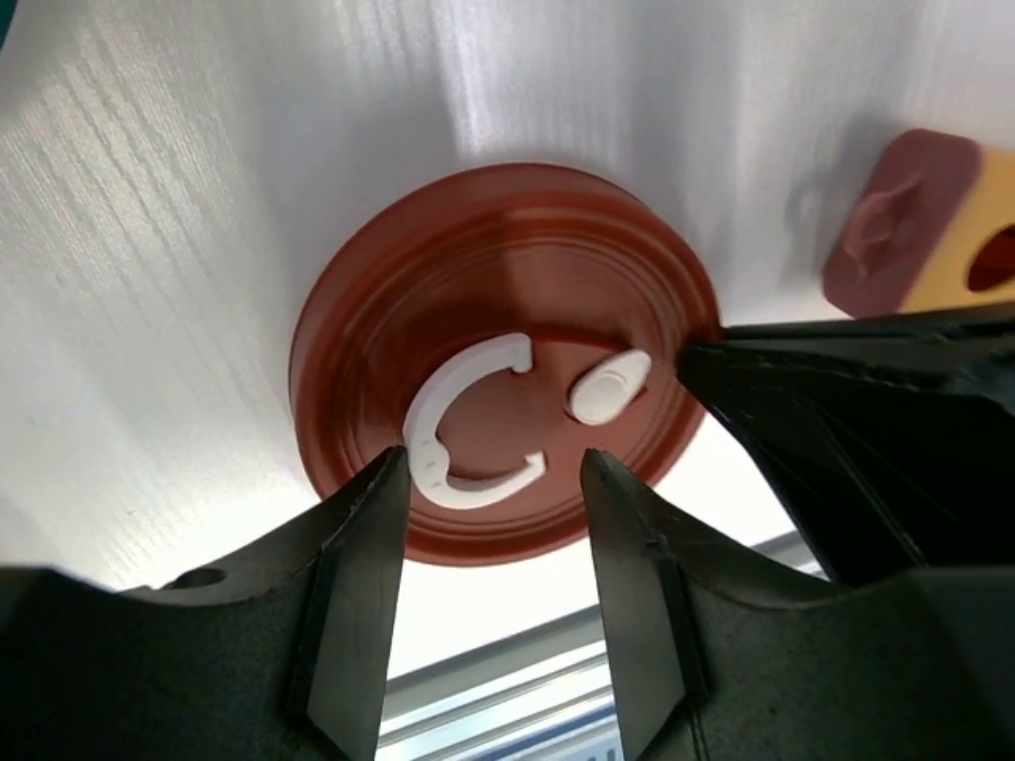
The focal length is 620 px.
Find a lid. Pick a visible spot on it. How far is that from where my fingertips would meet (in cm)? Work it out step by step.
Where the fingertips would meet: at (501, 466), depth ≈ 14.9 cm
Lid: at (473, 308), depth ≈ 13.9 cm
Ahead = object depth − fingertip depth = 13.9 − 14.9 = -1.0 cm
Right of the fingertips ≈ -0.6 cm
Down from the fingertips ≈ -3.7 cm
Total distance = √(ahead² + right² + down²) = √((-1.0)² + (-0.6)² + (-3.7)²) = 3.9 cm
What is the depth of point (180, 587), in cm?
6.9
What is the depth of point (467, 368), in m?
0.14
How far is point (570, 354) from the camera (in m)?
0.15
